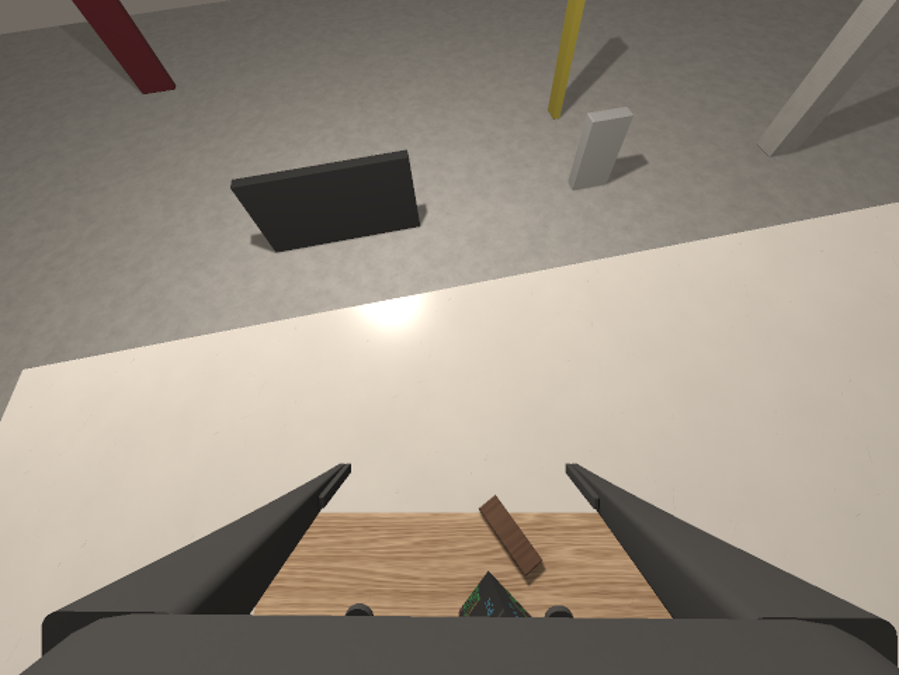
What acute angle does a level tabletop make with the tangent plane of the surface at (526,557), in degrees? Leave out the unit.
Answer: 1
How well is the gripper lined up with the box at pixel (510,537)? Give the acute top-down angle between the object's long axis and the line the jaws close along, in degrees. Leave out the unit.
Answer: 54
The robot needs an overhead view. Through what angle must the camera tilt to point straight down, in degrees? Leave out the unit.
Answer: 29
